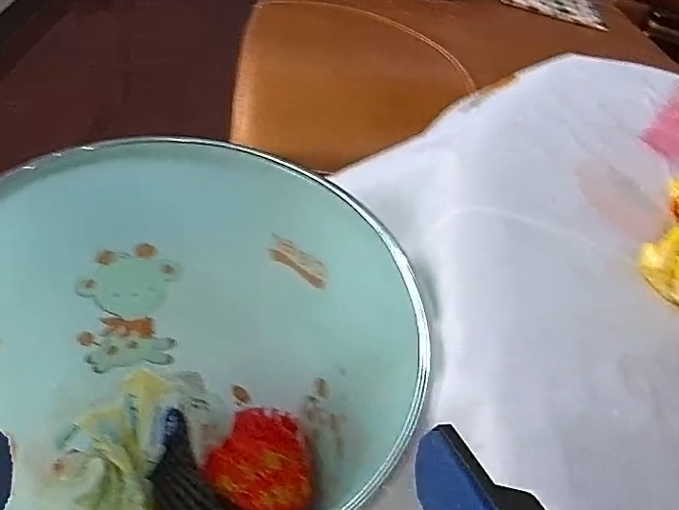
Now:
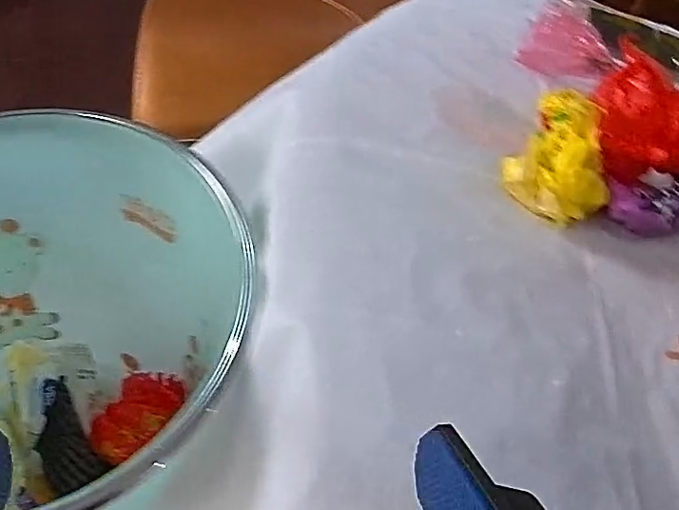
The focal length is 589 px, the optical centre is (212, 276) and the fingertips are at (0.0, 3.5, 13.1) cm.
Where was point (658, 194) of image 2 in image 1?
out of view
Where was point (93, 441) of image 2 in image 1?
[208, 473]
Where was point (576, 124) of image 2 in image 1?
out of view
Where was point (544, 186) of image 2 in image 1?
out of view
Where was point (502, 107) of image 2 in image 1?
[632, 188]
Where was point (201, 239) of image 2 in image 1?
[353, 289]
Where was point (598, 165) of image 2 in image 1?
out of view
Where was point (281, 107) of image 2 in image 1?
[434, 167]
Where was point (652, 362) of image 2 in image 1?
out of view
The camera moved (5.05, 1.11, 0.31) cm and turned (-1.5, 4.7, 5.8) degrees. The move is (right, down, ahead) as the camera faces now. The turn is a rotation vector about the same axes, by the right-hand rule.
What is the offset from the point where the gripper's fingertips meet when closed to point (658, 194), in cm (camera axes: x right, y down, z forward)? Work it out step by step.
Same point in image 1: out of view, so can't triangulate
Depth by eye ≈ 19.8 cm
Right of the camera ≈ 19.2 cm
Down from the camera ≈ -3.5 cm
From the fingertips = (right, down, depth) − fingertips = (19.2, -3.5, 19.8) − (0.0, 3.5, 13.1) = (19.2, -7.0, 6.7) cm
If I closed now, would that point be between the fingertips? no
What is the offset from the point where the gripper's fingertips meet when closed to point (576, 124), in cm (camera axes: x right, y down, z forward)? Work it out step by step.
Same point in image 1: out of view, so can't triangulate
Depth by eye ≈ 19.3 cm
Right of the camera ≈ 14.3 cm
Down from the camera ≈ -6.0 cm
From the fingertips = (right, down, depth) − fingertips = (14.3, -6.0, 19.3) − (0.0, 3.5, 13.1) = (14.3, -9.5, 6.2) cm
If I closed now, would that point be between the fingertips? no
